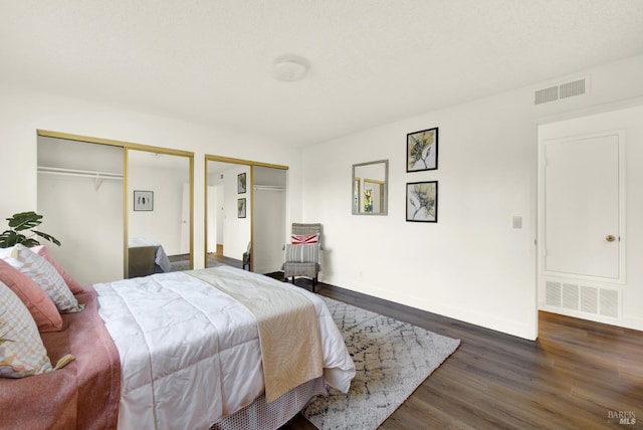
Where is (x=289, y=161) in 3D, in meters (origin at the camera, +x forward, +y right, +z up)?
(5.19, -0.58, 0.98)

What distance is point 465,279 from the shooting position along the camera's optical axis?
10.6 ft

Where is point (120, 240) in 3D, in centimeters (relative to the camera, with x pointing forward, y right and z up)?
(345, -245, -31)

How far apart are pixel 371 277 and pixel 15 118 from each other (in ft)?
14.6

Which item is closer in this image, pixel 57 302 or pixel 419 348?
pixel 57 302

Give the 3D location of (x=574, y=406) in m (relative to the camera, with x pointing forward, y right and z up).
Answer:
(1.82, 1.62, -1.23)

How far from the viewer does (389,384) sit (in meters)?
2.04

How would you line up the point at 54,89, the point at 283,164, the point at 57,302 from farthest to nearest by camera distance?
the point at 283,164 > the point at 54,89 > the point at 57,302

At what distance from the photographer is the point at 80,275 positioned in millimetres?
3227

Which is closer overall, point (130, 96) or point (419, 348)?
point (419, 348)

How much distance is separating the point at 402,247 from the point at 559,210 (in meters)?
1.96

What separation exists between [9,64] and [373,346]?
3.98m

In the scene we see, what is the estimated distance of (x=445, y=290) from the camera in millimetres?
3414

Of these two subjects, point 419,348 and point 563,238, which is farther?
point 563,238

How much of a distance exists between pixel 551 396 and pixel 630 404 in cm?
46

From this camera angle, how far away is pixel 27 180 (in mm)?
2871

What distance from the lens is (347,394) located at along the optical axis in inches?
76.0

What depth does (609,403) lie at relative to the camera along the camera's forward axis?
1.85 metres

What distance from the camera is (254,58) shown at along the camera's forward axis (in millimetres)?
2311

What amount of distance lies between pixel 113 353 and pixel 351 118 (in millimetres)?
3422

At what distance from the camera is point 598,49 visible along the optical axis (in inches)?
85.0

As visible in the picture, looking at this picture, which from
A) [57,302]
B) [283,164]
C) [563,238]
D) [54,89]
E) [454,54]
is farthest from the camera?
[283,164]

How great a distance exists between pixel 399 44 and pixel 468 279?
2538mm
